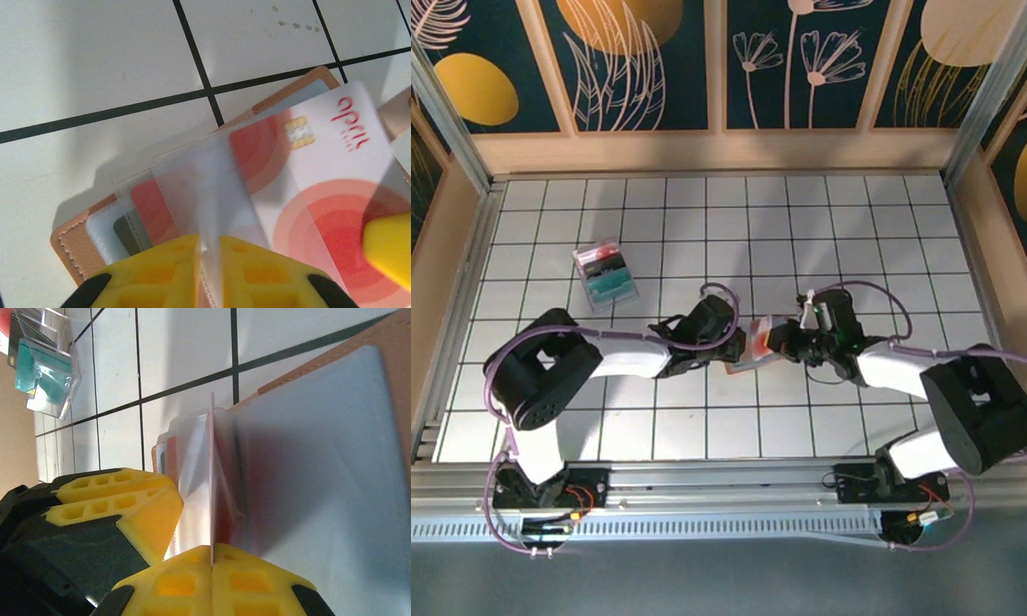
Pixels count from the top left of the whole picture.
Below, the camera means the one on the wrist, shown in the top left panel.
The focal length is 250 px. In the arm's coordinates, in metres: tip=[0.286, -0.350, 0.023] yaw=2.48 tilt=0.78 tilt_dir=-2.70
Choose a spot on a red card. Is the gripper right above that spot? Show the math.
Red card: pixel (151, 205)
Spot straight below the gripper: (204, 246)
Gap right in the image ≈ -0.022 m
Gap up in the image ≈ 0.015 m
Image right, in the arm's axes = (cos(yaw), sin(yaw)) = (cos(2.48), sin(2.48)) = (-0.789, 0.614)
Image up, in the arm's axes = (-sin(yaw), cos(yaw)) = (-0.614, -0.789)
Move = gap right · image right + gap up · image up = -0.022 · (-0.789, 0.614) + 0.015 · (-0.614, -0.789) = (0.008, -0.025) m
New position = tip + move = (0.286, -0.350) + (0.008, -0.025) = (0.294, -0.375) m
Distance to move = √(0.008² + (-0.025)²) = 0.026 m
Lined up (within 0.02 m)? 0.026 ≥ 0.02, so no
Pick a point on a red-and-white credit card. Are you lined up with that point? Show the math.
Red-and-white credit card: pixel (321, 193)
Spot straight below the gripper: (204, 246)
Gap right in the image ≈ 0.039 m
Gap up in the image ≈ 0.019 m
Image right, in the arm's axes = (cos(yaw), sin(yaw)) = (cos(2.48), sin(2.48)) = (-0.789, 0.614)
Image up, in the arm's axes = (-sin(yaw), cos(yaw)) = (-0.614, -0.789)
Move = gap right · image right + gap up · image up = 0.039 · (-0.789, 0.614) + 0.019 · (-0.614, -0.789) = (-0.042, 0.009) m
New position = tip + move = (0.286, -0.350) + (-0.042, 0.009) = (0.244, -0.341) m
Distance to move = √((-0.042)² + 0.009²) = 0.043 m
Lined up (within 0.02 m)? 0.043 ≥ 0.02, so no
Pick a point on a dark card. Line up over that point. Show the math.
Dark card: pixel (125, 234)
Spot straight below the gripper: (204, 246)
Gap right in the image ≈ -0.029 m
Gap up in the image ≈ 0.004 m
Image right, in the arm's axes = (cos(yaw), sin(yaw)) = (cos(2.48), sin(2.48)) = (-0.789, 0.614)
Image up, in the arm's axes = (-sin(yaw), cos(yaw)) = (-0.614, -0.789)
Move = gap right · image right + gap up · image up = -0.029 · (-0.789, 0.614) + 0.004 · (-0.614, -0.789) = (0.020, -0.021) m
New position = tip + move = (0.286, -0.350) + (0.020, -0.021) = (0.306, -0.371) m
Distance to move = √(0.020² + (-0.021)²) = 0.029 m
Already lined up (within 0.02 m)? 0.029 ≥ 0.02, so no
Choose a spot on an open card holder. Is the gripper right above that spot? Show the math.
Open card holder: pixel (70, 240)
Spot straight below the gripper: (204, 246)
Gap right in the image ≈ -0.046 m
Gap up in the image ≈ 0.002 m
Image right, in the arm's axes = (cos(yaw), sin(yaw)) = (cos(2.48), sin(2.48)) = (-0.789, 0.614)
Image up, in the arm's axes = (-sin(yaw), cos(yaw)) = (-0.614, -0.789)
Move = gap right · image right + gap up · image up = -0.046 · (-0.789, 0.614) + 0.002 · (-0.614, -0.789) = (0.035, -0.030) m
New position = tip + move = (0.286, -0.350) + (0.035, -0.030) = (0.321, -0.380) m
Distance to move = √(0.035² + (-0.030)²) = 0.046 m
Lined up (within 0.02 m)? 0.046 ≥ 0.02, so no
